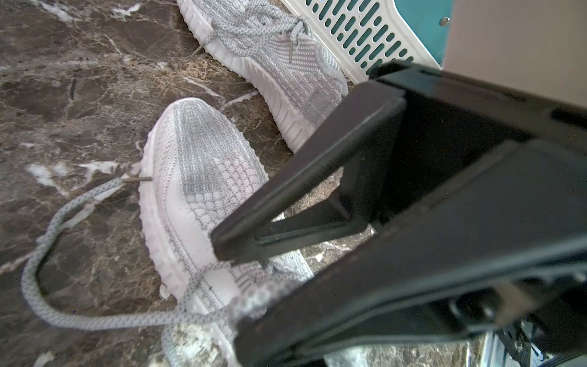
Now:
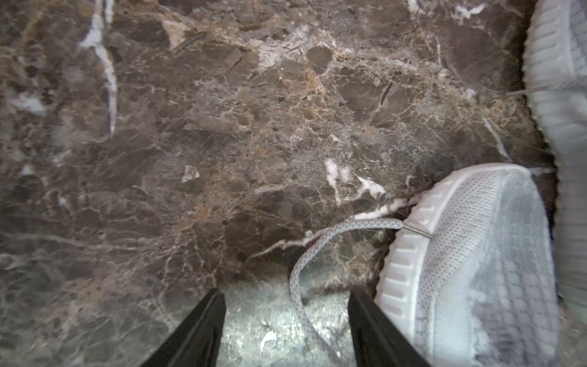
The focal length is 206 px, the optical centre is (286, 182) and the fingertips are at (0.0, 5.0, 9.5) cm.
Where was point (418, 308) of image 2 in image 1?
[166, 234]
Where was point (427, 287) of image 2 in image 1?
[162, 214]
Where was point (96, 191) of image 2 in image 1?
out of view
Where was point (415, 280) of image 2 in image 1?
[155, 216]
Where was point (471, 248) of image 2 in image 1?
[171, 166]
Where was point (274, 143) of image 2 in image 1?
out of view
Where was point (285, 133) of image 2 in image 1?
out of view
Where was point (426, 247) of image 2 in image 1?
[152, 187]
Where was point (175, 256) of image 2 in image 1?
out of view
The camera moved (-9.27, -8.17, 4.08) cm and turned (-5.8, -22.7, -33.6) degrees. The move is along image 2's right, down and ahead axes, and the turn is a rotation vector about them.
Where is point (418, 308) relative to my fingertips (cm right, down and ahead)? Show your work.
Match in image 1: (166, 234)
Lens distortion: small
Corrected for the turn = (166, 234) rotated by (5.8, 22.7, 33.6) degrees = (254, 165)
Shift in x = 254 - 418 = -164 px
Pixels from centre = 254 - 286 = -32 px
Depth = (focal length · move right - pixels from centre · move ahead) / shift = (206 · (-9.27) - (-32) · 4.08) / (-164) = (-1909.62 - (-130.56)) / (-164) = -1779.06 / (-164) = 10.8 cm
Right of the camera ≈ 6.9 cm
Down from the camera ≈ 6.1 cm
From the fingertips = (right, down, depth) - fingertips = (6.9, 6.1, 10.8) - (0.0, 5.0, 9.5) = (6.9, 1.1, 1.3) cm
Would closing now pinch that exact spot? no
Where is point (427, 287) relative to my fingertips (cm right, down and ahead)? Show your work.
Match in image 1: (162, 214)
Lens distortion: small
Corrected for the turn = (162, 214) rotated by (5.8, 22.7, 33.6) degrees = (260, 148)
Shift in x = 260 - 427 = -167 px
Pixels from centre = 260 - 286 = -26 px
Depth = (focal length · move right - pixels from centre · move ahead) / shift = (206 · (-9.27) - (-26) · 4.08) / (-167) = (-1909.62 - (-106.08)) / (-167) = -1803.54 / (-167) = 10.8 cm
Right of the camera ≈ 7.4 cm
Down from the camera ≈ 5.1 cm
From the fingertips = (right, down, depth) - fingertips = (7.4, 5.1, 10.8) - (0.0, 5.0, 9.5) = (7.4, 0.1, 1.3) cm
Would closing now pinch that exact spot? no
